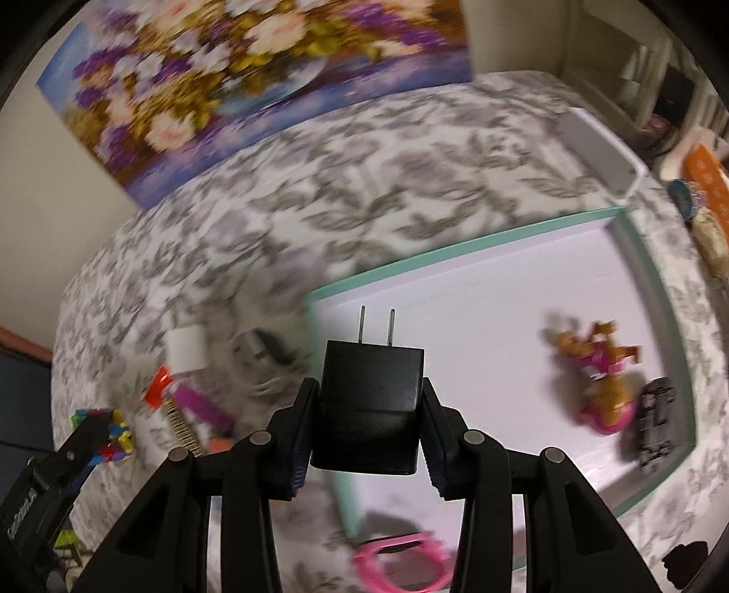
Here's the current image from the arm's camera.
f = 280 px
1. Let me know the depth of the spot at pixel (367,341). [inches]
8.0 in
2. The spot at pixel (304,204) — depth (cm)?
25.9 cm
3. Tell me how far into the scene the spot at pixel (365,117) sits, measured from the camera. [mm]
288 mm
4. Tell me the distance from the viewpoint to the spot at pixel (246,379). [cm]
21.9 cm
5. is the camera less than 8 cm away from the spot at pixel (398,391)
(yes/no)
no
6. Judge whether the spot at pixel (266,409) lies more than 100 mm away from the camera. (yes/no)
yes
